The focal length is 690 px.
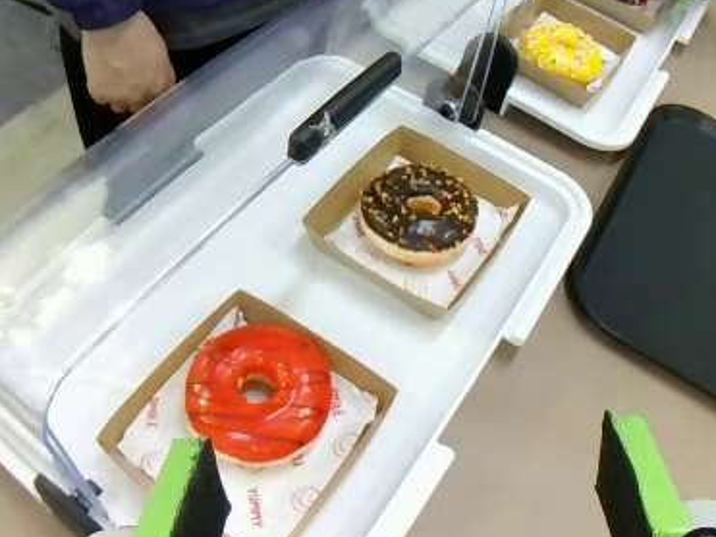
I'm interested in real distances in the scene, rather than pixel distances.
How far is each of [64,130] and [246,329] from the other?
1481 millimetres

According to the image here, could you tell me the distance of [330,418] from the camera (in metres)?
0.451

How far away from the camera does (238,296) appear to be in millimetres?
470

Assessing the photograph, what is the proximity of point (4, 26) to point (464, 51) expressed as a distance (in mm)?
1934

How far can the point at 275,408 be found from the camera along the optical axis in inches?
16.41

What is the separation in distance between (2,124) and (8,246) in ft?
5.328

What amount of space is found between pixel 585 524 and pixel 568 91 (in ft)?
1.403

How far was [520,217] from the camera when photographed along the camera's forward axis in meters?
0.557

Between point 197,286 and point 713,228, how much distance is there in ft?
1.529

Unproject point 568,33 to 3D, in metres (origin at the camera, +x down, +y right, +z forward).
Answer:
(-0.257, 0.229, 0.709)

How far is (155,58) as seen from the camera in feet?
1.912

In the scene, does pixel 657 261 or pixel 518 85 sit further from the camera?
pixel 518 85

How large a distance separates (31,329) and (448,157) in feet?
1.232

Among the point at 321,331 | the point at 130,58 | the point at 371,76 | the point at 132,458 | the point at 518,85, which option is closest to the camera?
the point at 371,76

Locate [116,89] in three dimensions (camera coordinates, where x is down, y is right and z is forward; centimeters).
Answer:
(-15.9, -21.8, 58.7)

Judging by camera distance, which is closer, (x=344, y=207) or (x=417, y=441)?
(x=417, y=441)

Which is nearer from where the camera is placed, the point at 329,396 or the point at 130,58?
the point at 329,396

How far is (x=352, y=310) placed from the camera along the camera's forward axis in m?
0.507

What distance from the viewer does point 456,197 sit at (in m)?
0.546

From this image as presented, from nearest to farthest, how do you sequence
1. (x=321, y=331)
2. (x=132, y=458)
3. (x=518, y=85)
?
(x=132, y=458) → (x=321, y=331) → (x=518, y=85)

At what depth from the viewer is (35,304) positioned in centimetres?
32.4

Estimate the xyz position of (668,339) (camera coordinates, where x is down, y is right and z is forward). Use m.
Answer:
(0.058, 0.250, 0.522)

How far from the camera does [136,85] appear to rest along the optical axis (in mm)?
586
